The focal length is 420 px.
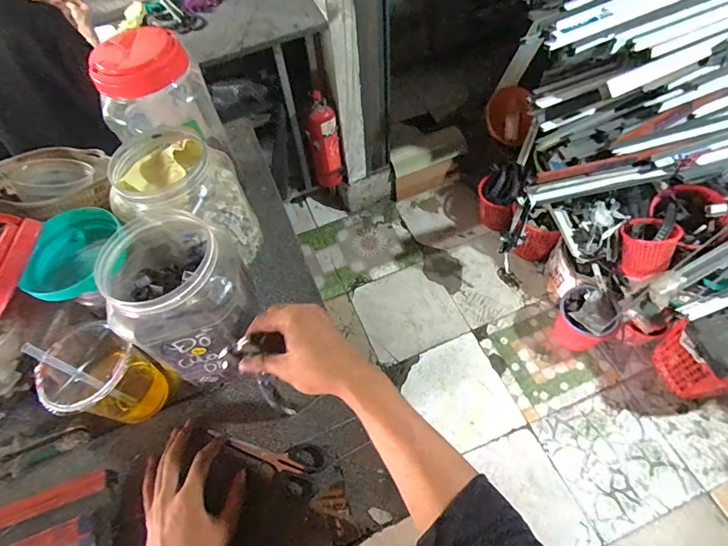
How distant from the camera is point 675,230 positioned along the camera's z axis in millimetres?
1511

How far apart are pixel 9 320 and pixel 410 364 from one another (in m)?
1.378

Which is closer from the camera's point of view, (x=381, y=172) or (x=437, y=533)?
(x=437, y=533)

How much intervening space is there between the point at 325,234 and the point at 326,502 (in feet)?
5.427

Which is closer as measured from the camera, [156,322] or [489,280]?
[156,322]

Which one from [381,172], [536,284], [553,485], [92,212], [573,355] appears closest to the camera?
[92,212]

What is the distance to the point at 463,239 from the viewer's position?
2038mm

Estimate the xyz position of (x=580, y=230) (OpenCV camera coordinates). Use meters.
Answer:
(0.810, -0.160, 1.599)

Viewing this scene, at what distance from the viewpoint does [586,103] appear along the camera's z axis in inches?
62.86

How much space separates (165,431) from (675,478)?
64.93 inches

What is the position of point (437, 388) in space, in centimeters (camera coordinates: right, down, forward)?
(28.4, 44.7, 165.7)

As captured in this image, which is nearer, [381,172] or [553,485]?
[553,485]

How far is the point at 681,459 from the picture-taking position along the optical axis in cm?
147.8

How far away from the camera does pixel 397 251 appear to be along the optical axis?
2.052 meters

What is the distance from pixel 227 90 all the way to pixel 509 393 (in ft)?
5.274

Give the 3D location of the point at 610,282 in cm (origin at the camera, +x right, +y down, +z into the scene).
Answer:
(91.8, 3.4, 159.7)

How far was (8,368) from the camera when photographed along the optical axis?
0.527 metres

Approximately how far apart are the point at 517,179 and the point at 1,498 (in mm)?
1880

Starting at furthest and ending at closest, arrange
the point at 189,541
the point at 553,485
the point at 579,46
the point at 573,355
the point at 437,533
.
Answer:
the point at 573,355 → the point at 553,485 → the point at 579,46 → the point at 189,541 → the point at 437,533

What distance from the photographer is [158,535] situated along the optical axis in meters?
0.473

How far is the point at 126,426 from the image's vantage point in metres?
0.589

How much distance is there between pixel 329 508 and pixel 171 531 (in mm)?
181

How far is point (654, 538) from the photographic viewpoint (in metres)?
1.371
